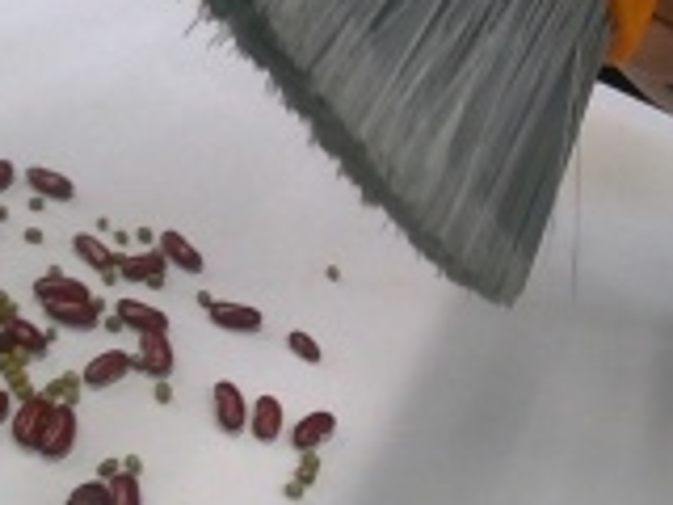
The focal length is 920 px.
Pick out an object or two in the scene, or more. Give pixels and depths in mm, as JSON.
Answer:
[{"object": "beans", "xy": [69, 397], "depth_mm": 244}]

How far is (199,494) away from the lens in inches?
9.35

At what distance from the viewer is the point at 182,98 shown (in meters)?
0.38

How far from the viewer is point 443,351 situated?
312 mm

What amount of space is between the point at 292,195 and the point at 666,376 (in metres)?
0.15

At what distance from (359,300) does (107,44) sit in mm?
171

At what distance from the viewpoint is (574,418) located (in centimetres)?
30.7

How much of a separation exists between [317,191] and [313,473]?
13.6cm

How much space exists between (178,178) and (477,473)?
15.0cm

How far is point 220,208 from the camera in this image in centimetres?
33.2

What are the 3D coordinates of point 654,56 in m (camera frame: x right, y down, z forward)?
(0.081, -0.050, 0.240)

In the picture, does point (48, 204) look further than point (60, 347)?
Yes

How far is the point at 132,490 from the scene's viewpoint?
8.90 inches

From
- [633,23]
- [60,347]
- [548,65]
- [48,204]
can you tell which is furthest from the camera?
[48,204]

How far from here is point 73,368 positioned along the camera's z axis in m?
0.25

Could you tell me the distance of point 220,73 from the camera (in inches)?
15.99

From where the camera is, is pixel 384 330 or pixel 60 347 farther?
pixel 384 330

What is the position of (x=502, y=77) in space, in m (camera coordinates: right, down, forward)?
(0.028, -0.029, 0.156)
